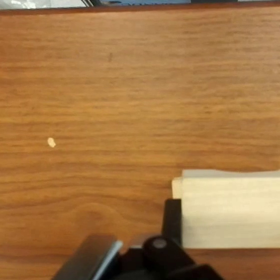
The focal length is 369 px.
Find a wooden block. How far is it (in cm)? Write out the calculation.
Pixel: (258, 212)
Opposite edges: (253, 172), (253, 248)
Size in pixels = 248 - 172 = 76 px
Real size ~ 3.2 cm
Distance = focal length * real size / size in pixels = 369 * 3.2 / 76 = 15.5 cm
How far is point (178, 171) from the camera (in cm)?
21.1
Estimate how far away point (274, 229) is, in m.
0.153
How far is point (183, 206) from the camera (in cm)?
15.2
